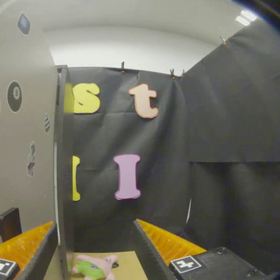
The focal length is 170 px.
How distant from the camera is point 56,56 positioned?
3.548 ft

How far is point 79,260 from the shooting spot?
1.843 ft

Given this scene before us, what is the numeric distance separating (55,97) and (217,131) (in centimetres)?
80.6

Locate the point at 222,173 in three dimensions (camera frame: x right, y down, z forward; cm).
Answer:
(47.4, 18.3, 83.6)

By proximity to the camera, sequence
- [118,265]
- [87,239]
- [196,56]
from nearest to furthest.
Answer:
[118,265] → [87,239] → [196,56]

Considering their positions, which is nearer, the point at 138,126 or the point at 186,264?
the point at 186,264

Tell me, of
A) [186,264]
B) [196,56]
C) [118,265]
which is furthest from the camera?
[196,56]

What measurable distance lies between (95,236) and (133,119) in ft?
2.90

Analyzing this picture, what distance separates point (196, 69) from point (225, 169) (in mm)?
727

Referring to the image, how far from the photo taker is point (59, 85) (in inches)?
16.71

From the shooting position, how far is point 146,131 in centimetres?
103.7

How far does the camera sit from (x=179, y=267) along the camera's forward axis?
0.06 meters

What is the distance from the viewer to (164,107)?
1094 millimetres

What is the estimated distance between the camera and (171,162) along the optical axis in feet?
3.42

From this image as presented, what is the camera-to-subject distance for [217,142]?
0.86 m

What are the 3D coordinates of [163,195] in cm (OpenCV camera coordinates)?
(16.6, 38.7, 100.3)

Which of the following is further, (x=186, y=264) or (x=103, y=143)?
(x=103, y=143)

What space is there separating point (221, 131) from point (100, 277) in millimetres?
1015

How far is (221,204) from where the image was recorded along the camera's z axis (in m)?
0.80

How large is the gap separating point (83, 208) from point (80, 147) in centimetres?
42.5

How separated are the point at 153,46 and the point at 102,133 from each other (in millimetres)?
1048

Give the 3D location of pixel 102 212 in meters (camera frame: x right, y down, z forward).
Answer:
(-0.208, 0.493, 0.893)

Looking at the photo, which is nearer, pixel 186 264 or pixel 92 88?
pixel 186 264
